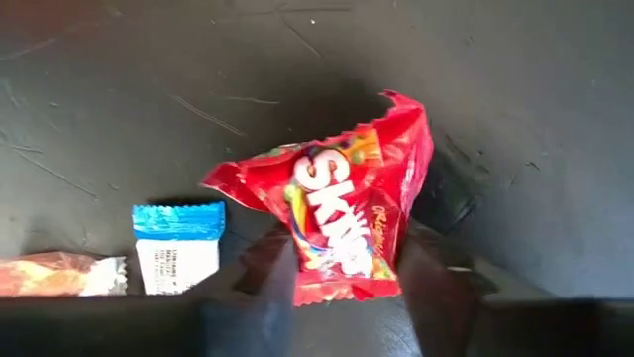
(1) How far is the blue-and-white bar at (176, 248) beyond the red candy packet at (342, 198) as seen from the camera? Use a full sentence.
Solution: Along the optical axis, the blue-and-white bar at (176, 248) is offset behind the red candy packet at (342, 198) by 3.1 cm.
(2) Estimate the distance between the camera and the spot at (341, 238). Use a full sentence.
Solution: The distance between the lens and the spot at (341, 238) is 8.8 cm.
(3) Please tell me the depth of the spot at (598, 28) as seen from the camera. Use a full sentence.
Solution: Looking through the camera, the spot at (598, 28) is about 9.3 cm away.
(4) What's the distance from my viewpoint to the spot at (368, 134)? Use a full sentence.
Solution: The spot at (368, 134) lies at roughly 8.6 cm from the camera.
(5) If I'm looking through this camera, how far away is the spot at (101, 234)? Use a full sentence.
Solution: The spot at (101, 234) lies at roughly 12.7 cm from the camera.
(6) The spot at (168, 21) is how far from the camera? Tell me briefly.
Solution: The spot at (168, 21) sits 10.4 cm from the camera.
(7) 6 cm — is the spot at (27, 67) closer than that to the camera? Yes or no?
Solution: No.
(8) Work out how far the spot at (360, 149) is from the camera's viewpoint. Use a full sentence.
Solution: The range from the camera to the spot at (360, 149) is 8.5 cm.
